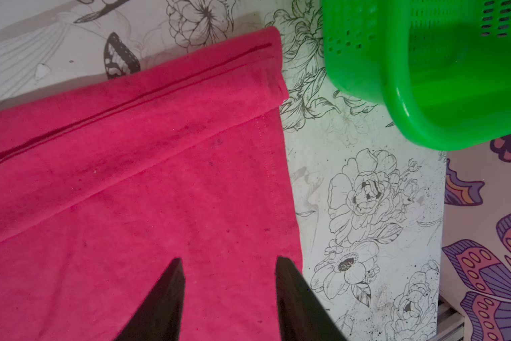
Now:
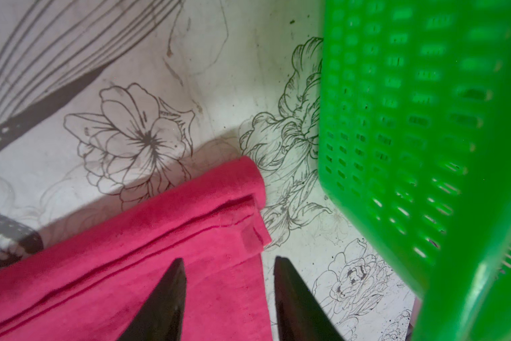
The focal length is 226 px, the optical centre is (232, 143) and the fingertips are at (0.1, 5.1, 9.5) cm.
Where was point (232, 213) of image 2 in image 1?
[258, 54]
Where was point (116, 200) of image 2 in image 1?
[184, 51]
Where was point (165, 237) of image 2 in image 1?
[214, 68]
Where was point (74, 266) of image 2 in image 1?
[159, 77]
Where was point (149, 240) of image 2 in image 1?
[205, 68]
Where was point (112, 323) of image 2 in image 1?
[177, 134]
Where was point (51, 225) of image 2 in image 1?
[146, 58]
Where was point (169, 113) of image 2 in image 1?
out of view
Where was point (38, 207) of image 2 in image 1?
[141, 43]
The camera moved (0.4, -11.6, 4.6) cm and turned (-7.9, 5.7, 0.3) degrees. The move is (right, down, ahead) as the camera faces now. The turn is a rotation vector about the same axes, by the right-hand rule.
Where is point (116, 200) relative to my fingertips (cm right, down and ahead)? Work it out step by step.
Match in image 1: (184, 51)
Lens distortion: small
Without the rotation = (184, 51) rotated by (7.9, -5.7, -0.3) degrees = (155, 9)
Parallax in y = 9 - 200 = -191 px
Pixels from centre = 9 - 143 = -134 px
Depth = (focal length * move down - pixels from centre * move ahead) / parallax = (226 * (-11.6) - (-134) * 4.6) / (-191) = (-2621.6 - (-616.4)) / (-191) = -2005.2 / (-191) = 10.5 cm
Right of the camera = (x - centre x) * depth / focal length = (116 - 232) * 10.5 / 226 = -5.4 cm
Down from the camera = (y - centre y) * depth / focal length = (200 - 143) * 10.5 / 226 = 2.6 cm
Offset = (right, down, depth) - fingertips = (-5.4, 2.6, 10.5) - (0.1, 5.1, 9.5) = (-5.5, -2.5, 1.0) cm
Between the fingers? no
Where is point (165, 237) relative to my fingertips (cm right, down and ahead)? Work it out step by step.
Match in image 1: (214, 68)
Lens distortion: small
Without the rotation = (214, 68) rotated by (7.9, -5.7, -0.3) degrees = (189, 30)
Parallax in y = 30 - 237 = -207 px
Pixels from centre = 30 - 143 = -113 px
Depth = (focal length * move down - pixels from centre * move ahead) / parallax = (226 * (-11.6) - (-113) * 4.6) / (-207) = (-2621.6 - (-519.8)) / (-207) = -2101.8 / (-207) = 10.2 cm
Right of the camera ≈ -3.0 cm
Down from the camera ≈ 3.9 cm
Offset = (right, down, depth) - fingertips = (-3.0, 3.9, 10.2) - (0.1, 5.1, 9.5) = (-3.1, -1.2, 0.7) cm
Between the fingers? maybe
